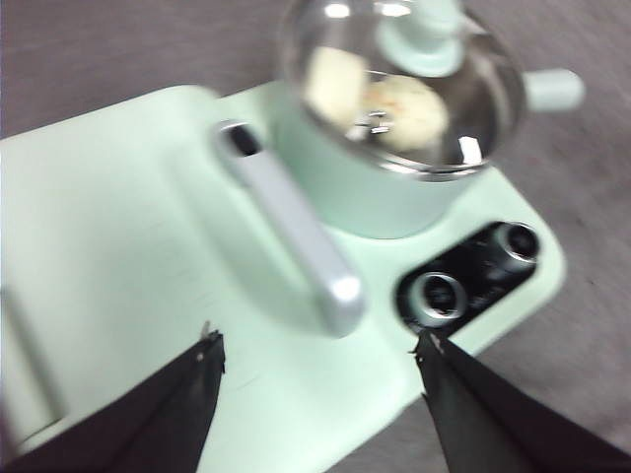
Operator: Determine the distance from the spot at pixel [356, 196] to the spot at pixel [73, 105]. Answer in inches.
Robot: 10.7 in
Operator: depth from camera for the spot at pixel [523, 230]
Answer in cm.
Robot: 33.1 cm
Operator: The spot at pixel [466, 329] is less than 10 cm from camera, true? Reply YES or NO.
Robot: NO
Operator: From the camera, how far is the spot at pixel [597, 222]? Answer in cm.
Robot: 45.1 cm
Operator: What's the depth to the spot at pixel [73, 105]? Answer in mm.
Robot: 386 mm
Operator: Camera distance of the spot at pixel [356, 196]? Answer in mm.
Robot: 281 mm
